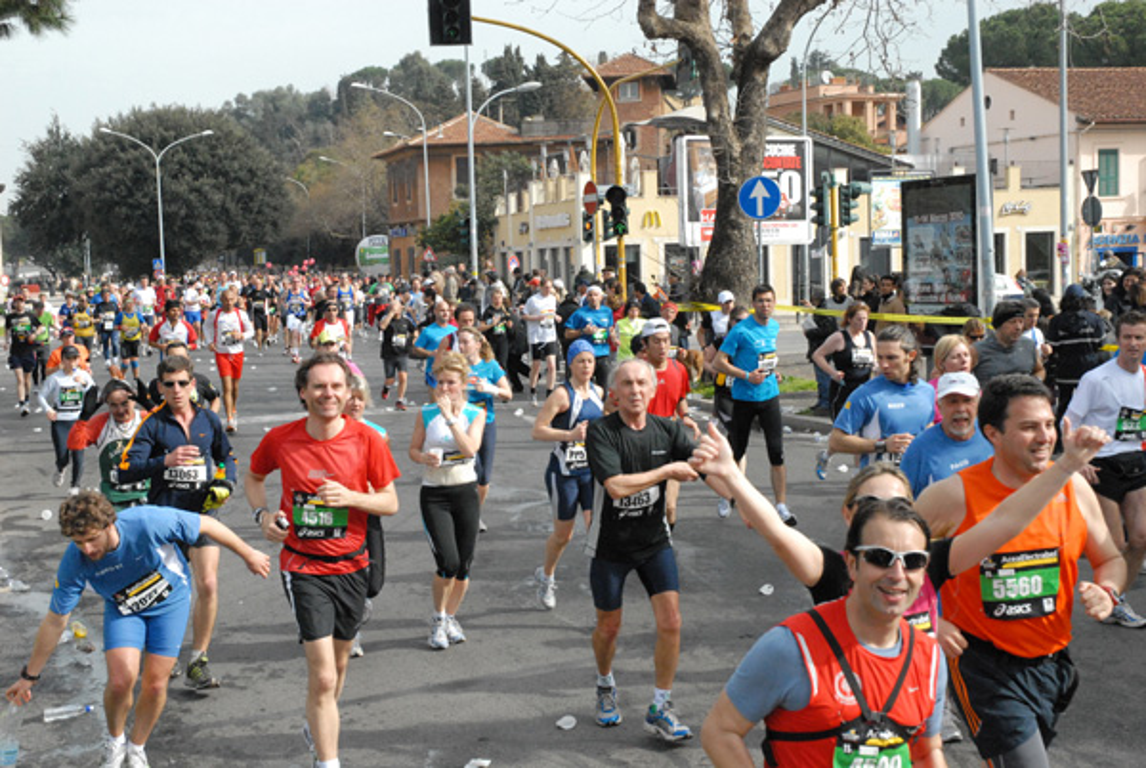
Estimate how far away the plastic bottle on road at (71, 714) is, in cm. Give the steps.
Edges: (42, 716), (94, 708)
Physical size ≈ 27.0 cm
Size in the image = √((94 - 42)² + (716 - 708)²) = 53 px
Focal length ≈ 1330 px
Depth = focal length × physical size / size in the image = 1330 × 27.0 / 53 = 677.5 cm
